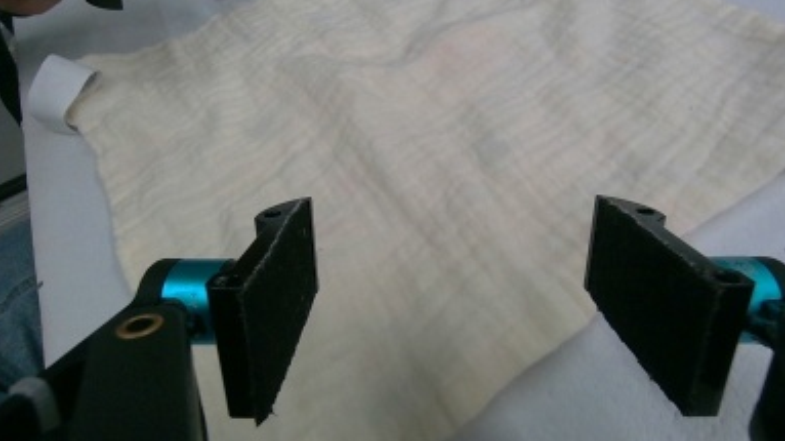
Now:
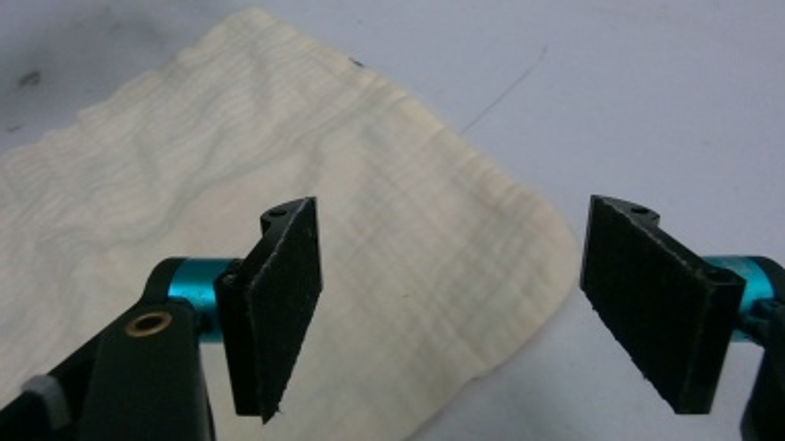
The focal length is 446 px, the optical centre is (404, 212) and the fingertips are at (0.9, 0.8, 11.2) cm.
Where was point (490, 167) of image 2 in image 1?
[759, 14]
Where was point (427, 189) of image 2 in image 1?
[691, 31]
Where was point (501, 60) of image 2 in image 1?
out of view
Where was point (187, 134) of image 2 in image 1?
out of view
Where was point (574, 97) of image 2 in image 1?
out of view
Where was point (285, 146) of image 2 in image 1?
[524, 1]
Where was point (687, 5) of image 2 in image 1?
out of view
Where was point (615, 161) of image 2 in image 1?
out of view
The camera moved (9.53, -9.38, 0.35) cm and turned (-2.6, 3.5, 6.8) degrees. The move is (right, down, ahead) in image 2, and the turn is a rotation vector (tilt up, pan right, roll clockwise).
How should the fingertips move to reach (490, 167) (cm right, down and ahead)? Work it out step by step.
In image 1: (759, 14)
Lens distortion: small
Corrected for the turn = (759, 14) rotated by (2.6, -3.5, -6.8) degrees = (698, -40)
Parallax in x = 698 − 490 = 208 px
Pixels from centre = 698 − 404 = 294 px
Depth = (focal length × move right − pixels from centre × move ahead) / parallax = (446 × 9.53 − 294 × 0.35) / 208 = (4250.38 − 102.9) / 208 = 4147.48 / 208 = 19.9 cm
Right of the camera = (x − centre x) × depth / focal length = (490 − 404) × 19.9 / 446 = 3.8 cm
Down from the camera = (y − centre y) × depth / focal length = (167 − 212) × 19.9 / 446 = -2.0 cm
From the fingertips = (right, down, depth) − fingertips = (3.8, -2.0, 19.9) − (0.9, 0.8, 11.2) = (2.9, -2.8, 8.7) cm
Between the fingers? no
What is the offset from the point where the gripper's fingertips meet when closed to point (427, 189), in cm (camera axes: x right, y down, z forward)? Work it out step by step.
In image 1: (691, 31)
Lens distortion: small
Corrected for the turn = (691, 31) rotated by (2.6, -3.5, -6.8) degrees = (636, -17)
Parallax in x = 636 − 427 = 209 px
Pixels from centre = 636 − 404 = 232 px
Depth = (focal length × move right − pixels from centre × move ahead) / parallax = (446 × 9.53 − 232 × 0.35) / 209 = (4250.38 − 81.2) / 209 = 4169.18 / 209 = 19.9 cm
Right of the camera = (x − centre x) × depth / focal length = (427 − 404) × 19.9 / 446 = 1.0 cm
Down from the camera = (y − centre y) × depth / focal length = (189 − 212) × 19.9 / 446 = -1.0 cm
From the fingertips = (right, down, depth) − fingertips = (1.0, -1.0, 19.9) − (0.9, 0.8, 11.2) = (0.1, -1.8, 8.7) cm
Between the fingers? no
